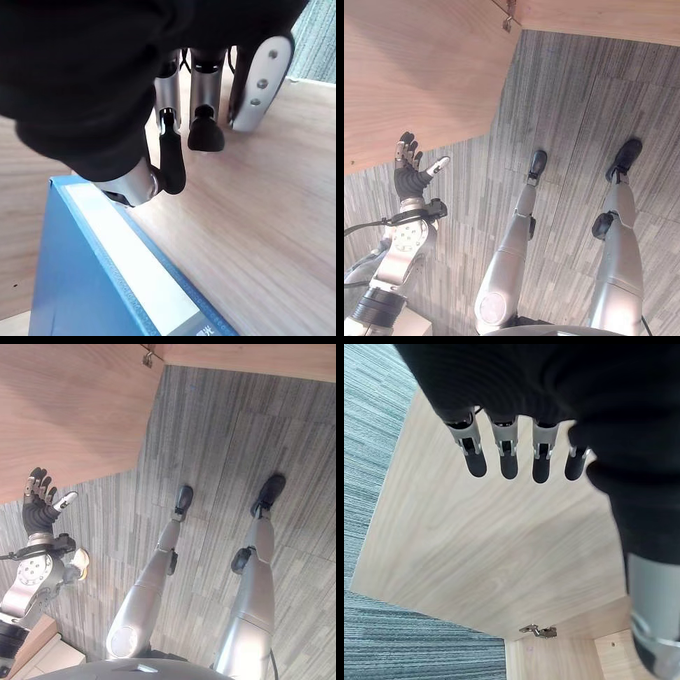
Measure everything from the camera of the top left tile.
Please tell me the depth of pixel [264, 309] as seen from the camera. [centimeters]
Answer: That's 11.1 centimeters.
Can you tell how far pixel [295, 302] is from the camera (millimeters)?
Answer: Somewhere near 101 millimeters.
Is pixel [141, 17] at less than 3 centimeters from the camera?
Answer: no
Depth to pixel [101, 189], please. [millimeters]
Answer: Roughly 87 millimeters from the viewpoint.
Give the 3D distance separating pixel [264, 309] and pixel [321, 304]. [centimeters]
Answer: ~2.7 centimeters
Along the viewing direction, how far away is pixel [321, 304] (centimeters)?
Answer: Roughly 9.4 centimeters from the viewpoint.
